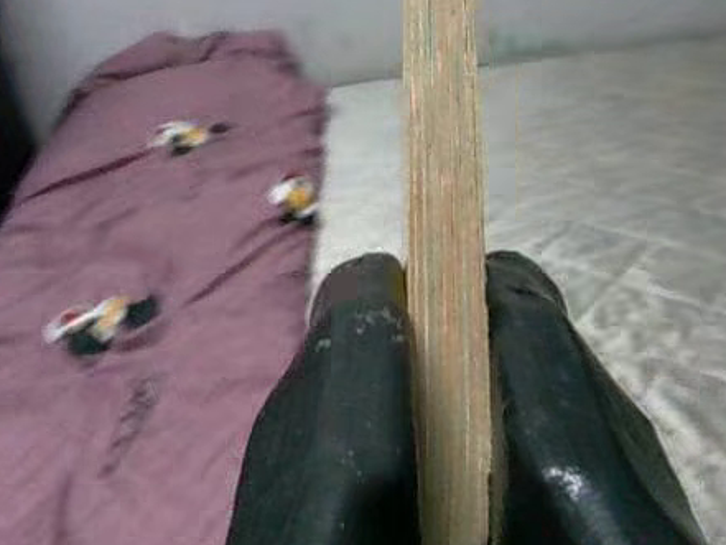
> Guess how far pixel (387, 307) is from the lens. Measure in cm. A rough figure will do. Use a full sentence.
The estimated depth of pixel (387, 307) from the camera is 8 cm.
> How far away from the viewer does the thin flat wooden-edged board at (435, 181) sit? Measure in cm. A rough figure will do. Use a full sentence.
The estimated depth of the thin flat wooden-edged board at (435, 181) from the camera is 8 cm.
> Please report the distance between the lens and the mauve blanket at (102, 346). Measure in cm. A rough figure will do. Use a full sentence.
The estimated depth of the mauve blanket at (102, 346) from the camera is 69 cm.
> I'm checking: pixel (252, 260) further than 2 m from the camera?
No
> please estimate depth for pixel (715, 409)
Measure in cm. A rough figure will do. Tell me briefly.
The camera is separated from pixel (715, 409) by 55 cm.
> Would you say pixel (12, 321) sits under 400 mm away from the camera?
No
